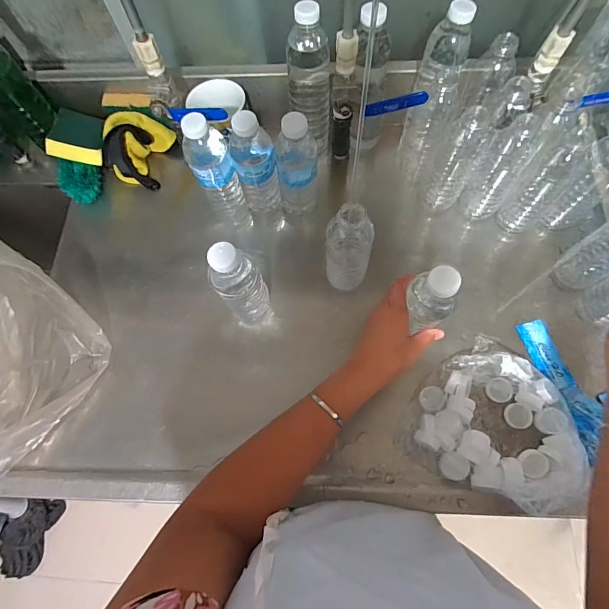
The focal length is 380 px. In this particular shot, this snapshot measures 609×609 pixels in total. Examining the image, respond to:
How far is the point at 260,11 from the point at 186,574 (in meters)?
0.738

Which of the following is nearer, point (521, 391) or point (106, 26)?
point (521, 391)

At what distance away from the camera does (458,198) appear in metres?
0.592

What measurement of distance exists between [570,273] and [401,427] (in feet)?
1.066

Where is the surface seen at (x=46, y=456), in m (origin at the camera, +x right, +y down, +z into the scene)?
(-0.356, 0.209, 0.523)

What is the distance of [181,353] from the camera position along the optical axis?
1.793ft

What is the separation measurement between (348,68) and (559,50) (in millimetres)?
248

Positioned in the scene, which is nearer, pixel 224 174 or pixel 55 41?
pixel 224 174

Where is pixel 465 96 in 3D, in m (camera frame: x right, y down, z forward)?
(0.239, -0.308, 0.563)

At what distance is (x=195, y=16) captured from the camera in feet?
1.983

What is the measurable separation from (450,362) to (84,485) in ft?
1.680

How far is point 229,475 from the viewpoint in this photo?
1.173ft

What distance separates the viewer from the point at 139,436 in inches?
20.20

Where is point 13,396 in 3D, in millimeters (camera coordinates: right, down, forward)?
(-369, 117, 481)

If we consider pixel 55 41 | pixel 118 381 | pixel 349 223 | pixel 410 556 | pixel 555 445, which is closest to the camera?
pixel 410 556

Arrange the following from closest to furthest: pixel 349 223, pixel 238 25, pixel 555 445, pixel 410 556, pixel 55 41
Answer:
1. pixel 410 556
2. pixel 349 223
3. pixel 555 445
4. pixel 238 25
5. pixel 55 41

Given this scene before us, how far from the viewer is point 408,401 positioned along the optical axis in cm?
51.1

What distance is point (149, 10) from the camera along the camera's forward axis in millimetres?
585

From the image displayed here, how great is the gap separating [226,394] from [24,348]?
0.268m

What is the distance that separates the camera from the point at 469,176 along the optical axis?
56.4 centimetres

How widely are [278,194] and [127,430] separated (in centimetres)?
40.3

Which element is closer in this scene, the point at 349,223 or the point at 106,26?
the point at 349,223

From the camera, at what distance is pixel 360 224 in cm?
42.4
